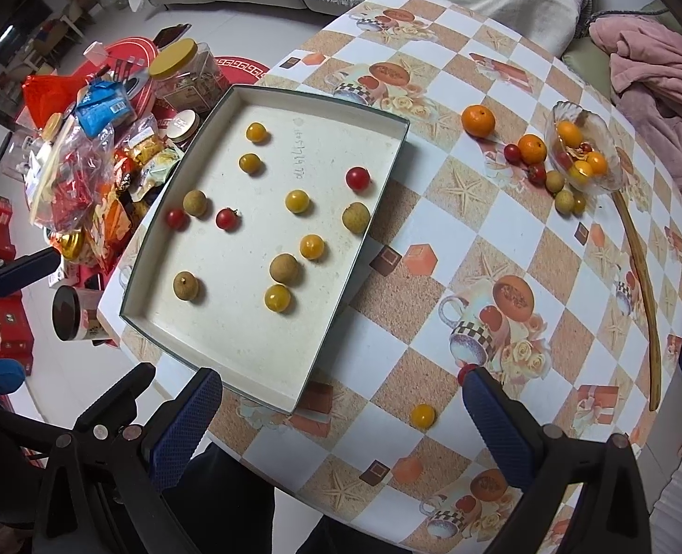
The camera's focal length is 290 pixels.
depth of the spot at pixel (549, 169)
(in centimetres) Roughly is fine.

Approximately 26 cm.

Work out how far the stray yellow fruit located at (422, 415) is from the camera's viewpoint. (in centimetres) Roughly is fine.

Around 23 cm.

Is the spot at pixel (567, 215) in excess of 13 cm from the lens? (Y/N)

Y.

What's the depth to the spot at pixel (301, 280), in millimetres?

Somewhere near 261 mm.

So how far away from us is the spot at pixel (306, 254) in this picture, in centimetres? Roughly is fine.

It's about 25 cm away.

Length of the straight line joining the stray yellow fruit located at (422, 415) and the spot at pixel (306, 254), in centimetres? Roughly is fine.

Approximately 18 cm.

